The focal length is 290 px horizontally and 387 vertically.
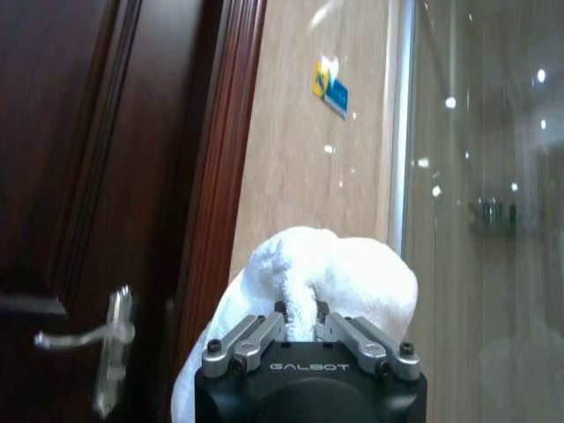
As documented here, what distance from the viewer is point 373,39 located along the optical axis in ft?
2.687

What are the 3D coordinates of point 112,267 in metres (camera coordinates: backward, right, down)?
(-0.466, -0.284, 0.067)

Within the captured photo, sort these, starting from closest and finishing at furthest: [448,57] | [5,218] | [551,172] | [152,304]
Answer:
[5,218], [152,304], [551,172], [448,57]

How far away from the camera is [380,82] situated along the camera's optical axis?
83.3 centimetres

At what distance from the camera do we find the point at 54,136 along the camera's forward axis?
428 millimetres

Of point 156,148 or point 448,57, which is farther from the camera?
point 448,57

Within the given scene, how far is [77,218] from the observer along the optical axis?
441 mm

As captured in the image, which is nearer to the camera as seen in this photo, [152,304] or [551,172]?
[152,304]

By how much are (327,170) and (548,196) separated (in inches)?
18.18

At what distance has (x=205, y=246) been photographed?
45.4cm

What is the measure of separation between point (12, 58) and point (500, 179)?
0.936 meters

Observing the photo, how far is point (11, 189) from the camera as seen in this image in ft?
1.299

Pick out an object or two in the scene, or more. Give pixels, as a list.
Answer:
- towel (326,273)

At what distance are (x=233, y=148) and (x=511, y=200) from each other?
2.035 ft

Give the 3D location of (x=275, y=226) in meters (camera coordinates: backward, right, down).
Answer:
(-0.557, -0.020, 0.020)

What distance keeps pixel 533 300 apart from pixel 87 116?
2.835 ft

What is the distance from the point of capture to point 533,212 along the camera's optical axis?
60.7 centimetres

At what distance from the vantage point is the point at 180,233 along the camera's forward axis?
481 mm
